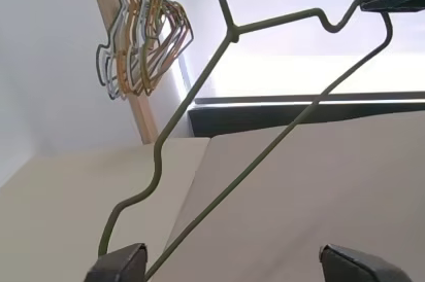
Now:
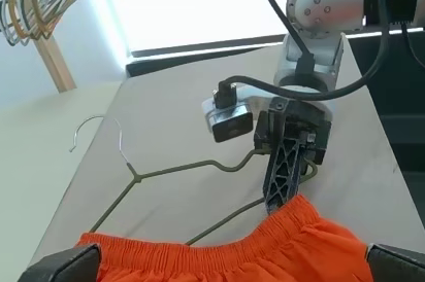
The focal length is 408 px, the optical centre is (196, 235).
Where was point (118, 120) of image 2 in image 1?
[210, 177]
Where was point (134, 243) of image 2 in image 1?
out of view
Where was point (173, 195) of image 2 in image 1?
[287, 264]
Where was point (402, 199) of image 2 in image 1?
out of view
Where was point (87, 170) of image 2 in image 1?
[183, 227]
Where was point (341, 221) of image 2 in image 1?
out of view
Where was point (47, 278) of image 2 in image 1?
on the gripper
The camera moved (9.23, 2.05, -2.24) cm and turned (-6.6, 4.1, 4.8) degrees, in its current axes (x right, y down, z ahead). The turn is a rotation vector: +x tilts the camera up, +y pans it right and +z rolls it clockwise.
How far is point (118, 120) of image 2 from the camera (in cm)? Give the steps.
Same point in image 1: (210, 177)
Lens distortion: small
Without the rotation = (210, 177) rotated by (6.6, -4.1, -4.8) degrees = (174, 128)
Disparity in x = 174 - 118 = 56 px
Pixels from centre = 174 - 196 = -22 px
Depth = (focal length * move right - pixels from centre * move ahead) / disparity = (408 * 9.23 - (-22) * (-2.24)) / 56 = (3765.84 - 49.28) / 56 = 3716.56 / 56 = 66.4 cm
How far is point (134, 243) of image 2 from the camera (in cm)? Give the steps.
Same point in image 1: out of view, so can't triangulate
Estimated depth: about 37.9 cm
